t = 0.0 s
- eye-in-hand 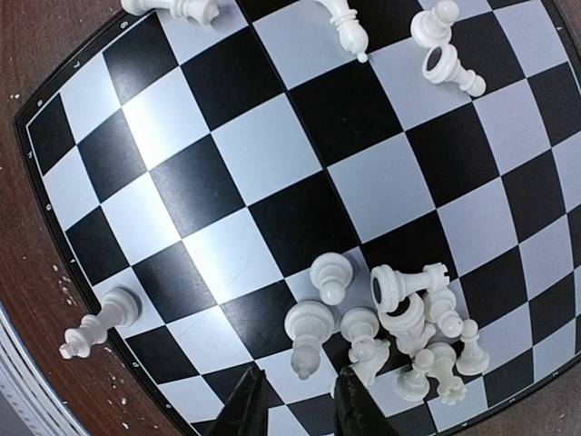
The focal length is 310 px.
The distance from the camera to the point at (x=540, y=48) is 0.090 meters.
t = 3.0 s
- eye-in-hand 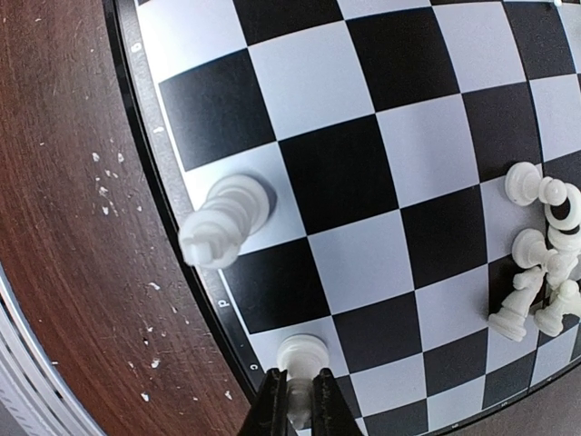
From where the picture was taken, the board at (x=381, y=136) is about 0.091 meters away.
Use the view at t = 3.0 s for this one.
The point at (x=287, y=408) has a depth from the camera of 0.077 meters.
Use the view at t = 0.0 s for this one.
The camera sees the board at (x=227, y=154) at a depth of 0.112 meters.
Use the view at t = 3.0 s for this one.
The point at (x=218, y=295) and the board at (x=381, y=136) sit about 0.077 meters from each other.
